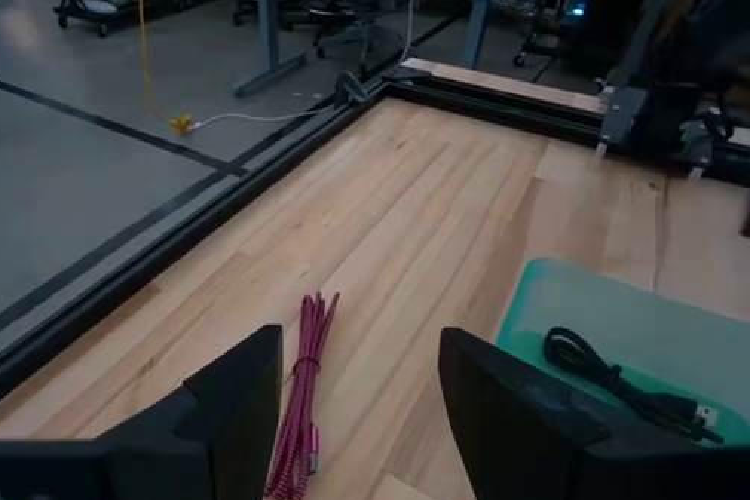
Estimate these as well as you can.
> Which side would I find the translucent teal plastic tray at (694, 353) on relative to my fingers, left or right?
Right
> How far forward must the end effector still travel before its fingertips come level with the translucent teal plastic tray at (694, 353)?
0.204 m
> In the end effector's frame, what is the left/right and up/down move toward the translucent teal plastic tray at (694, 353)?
Right: 0.252 m; down: 0.116 m
